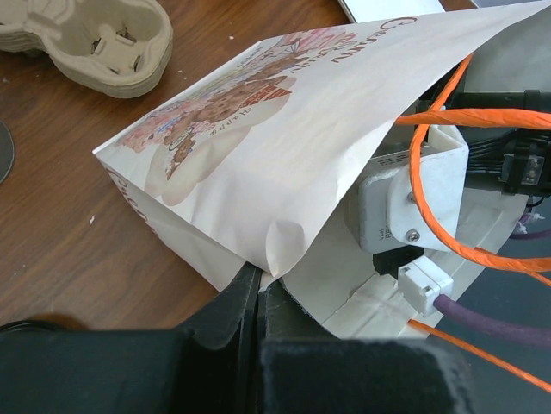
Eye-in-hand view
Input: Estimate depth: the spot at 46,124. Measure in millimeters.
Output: 351 mm.
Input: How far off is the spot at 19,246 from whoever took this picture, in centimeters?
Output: 32.4 cm.
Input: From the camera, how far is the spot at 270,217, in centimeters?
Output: 11.5 cm.
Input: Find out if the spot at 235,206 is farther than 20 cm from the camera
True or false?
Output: False.
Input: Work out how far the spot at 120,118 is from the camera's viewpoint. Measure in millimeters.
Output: 372 mm.
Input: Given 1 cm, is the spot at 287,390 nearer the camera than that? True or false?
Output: False.
